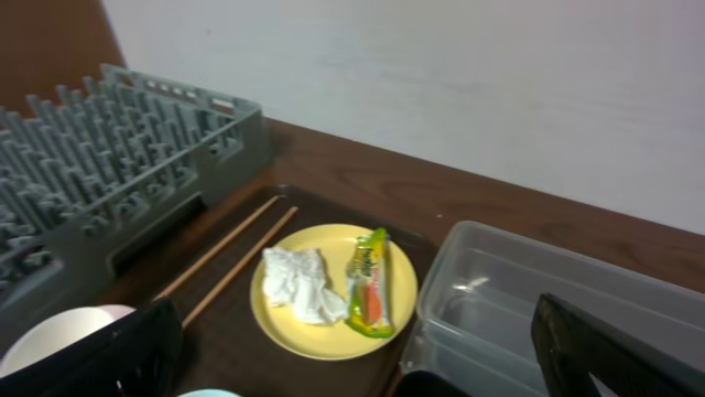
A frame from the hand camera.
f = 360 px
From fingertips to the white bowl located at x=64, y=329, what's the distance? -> 36.3 cm
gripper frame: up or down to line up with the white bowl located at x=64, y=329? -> down
